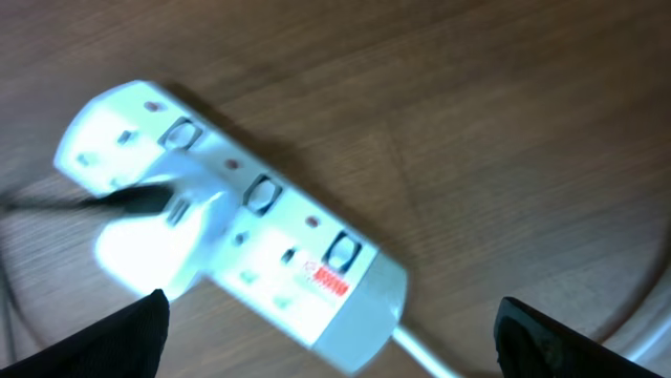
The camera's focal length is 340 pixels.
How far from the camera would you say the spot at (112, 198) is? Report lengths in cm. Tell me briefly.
The scene depth at the spot at (112, 198) is 14.6 cm.
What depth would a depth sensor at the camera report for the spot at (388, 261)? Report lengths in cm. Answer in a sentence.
The spot at (388, 261) has a depth from the camera of 19.2 cm.
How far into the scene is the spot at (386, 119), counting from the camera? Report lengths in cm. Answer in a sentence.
The spot at (386, 119) lies at roughly 20.9 cm from the camera.
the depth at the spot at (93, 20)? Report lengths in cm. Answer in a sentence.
From the viewpoint of this photo, the spot at (93, 20) is 20.8 cm away.
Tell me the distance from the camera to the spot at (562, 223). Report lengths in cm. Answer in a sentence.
From where the picture was taken, the spot at (562, 223) is about 21.0 cm away.
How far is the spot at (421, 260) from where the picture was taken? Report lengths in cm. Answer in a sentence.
From the look of it, the spot at (421, 260) is 21.0 cm from the camera.
